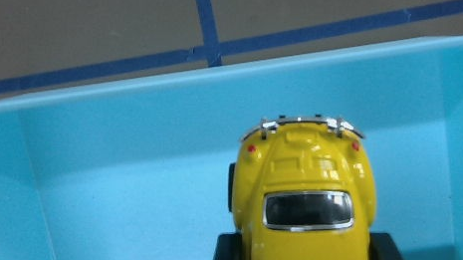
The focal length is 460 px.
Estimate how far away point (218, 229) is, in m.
0.341
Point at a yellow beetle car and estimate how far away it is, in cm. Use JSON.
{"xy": [302, 193], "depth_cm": 13.4}
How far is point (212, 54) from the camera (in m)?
0.318
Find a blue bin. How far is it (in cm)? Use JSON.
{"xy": [87, 190], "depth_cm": 33.6}
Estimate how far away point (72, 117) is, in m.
0.326
